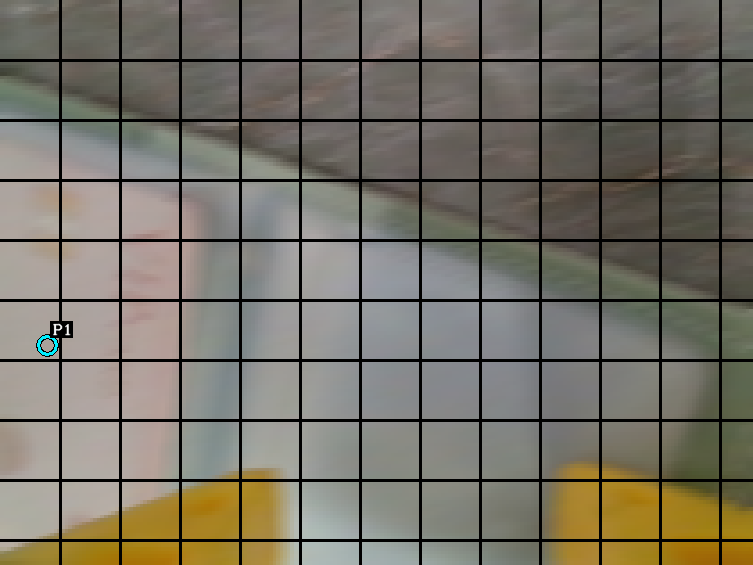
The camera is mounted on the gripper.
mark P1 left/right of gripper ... Left
